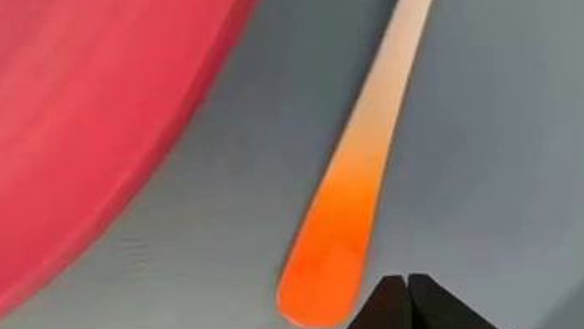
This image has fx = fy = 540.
Find the real distance, not the image one, between the orange-handled utensil at column 364, row 177 and point column 536, row 71.
Around 0.04 meters.
Compute the norm of the vector from point column 354, row 48 to point column 111, row 139.
Roughly 0.05 meters in a straight line.
What depth does the camera see the orange-handled utensil at column 364, row 177 at?
Estimated at 0.12 meters.
farther from camera: point column 404, row 290 than point column 111, row 139? Write 1 for yes and 0 for no.
0
Measure point column 564, row 15 to point column 194, row 182, straight line.
About 0.08 meters, straight-line.
is point column 564, row 15 closer than 0.08 meters to the camera
Write 1 for yes and 0 for no.
0
